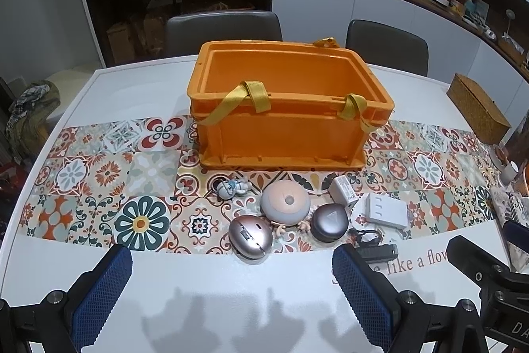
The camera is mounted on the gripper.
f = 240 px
**If the arm is centered on the silver mouse and needs to be centered on the black bar, does it move right or left in the camera view?**
Right.

**If you reflected this image in a mirror held along its bottom edge, would the reflection show the pink round gadget to the right or left of the black bar?**
Left.

**Once the picture is given a quarter turn to the left, is the white charger positioned lower or higher than the silver mouse?**
Higher.

**To describe the flat white box @ (386, 211) compared to the empty orange crate @ (287, 114) in real life, which word is accurate, bigger or smaller?**
Smaller.

**Which way must the camera pan, right or left, for the white charger to arrive at the middle of the frame?**
Right.

